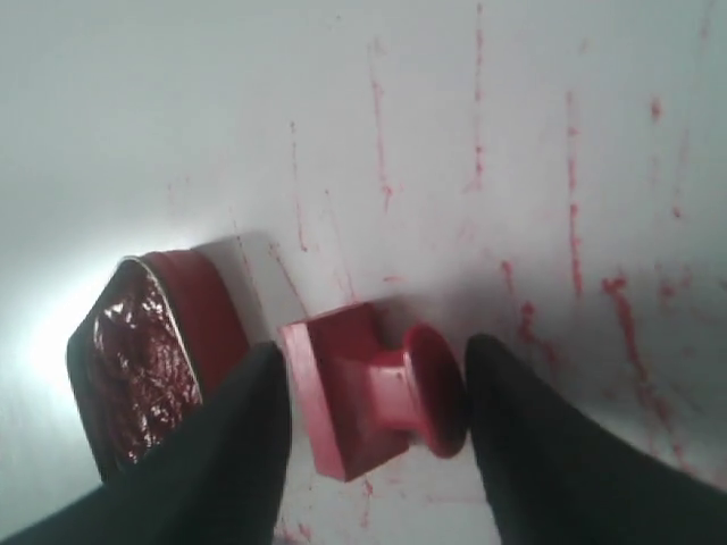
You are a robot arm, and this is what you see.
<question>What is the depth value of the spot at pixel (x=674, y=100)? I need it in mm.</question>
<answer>The spot at pixel (x=674, y=100) is at a depth of 102 millimeters.</answer>
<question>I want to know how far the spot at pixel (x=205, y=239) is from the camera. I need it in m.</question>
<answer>In camera coordinates, the spot at pixel (x=205, y=239) has a depth of 0.214 meters.</answer>
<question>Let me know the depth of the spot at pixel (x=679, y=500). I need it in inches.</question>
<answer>The z-distance from the camera to the spot at pixel (x=679, y=500) is 2.5 inches.</answer>
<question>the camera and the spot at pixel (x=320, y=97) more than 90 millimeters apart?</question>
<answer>yes</answer>
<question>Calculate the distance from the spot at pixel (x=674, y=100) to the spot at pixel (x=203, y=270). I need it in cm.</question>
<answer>As the crow flies, the spot at pixel (x=674, y=100) to the spot at pixel (x=203, y=270) is 16.1 centimeters.</answer>
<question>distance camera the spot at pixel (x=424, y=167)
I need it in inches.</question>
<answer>The spot at pixel (x=424, y=167) sits 5.6 inches from the camera.</answer>
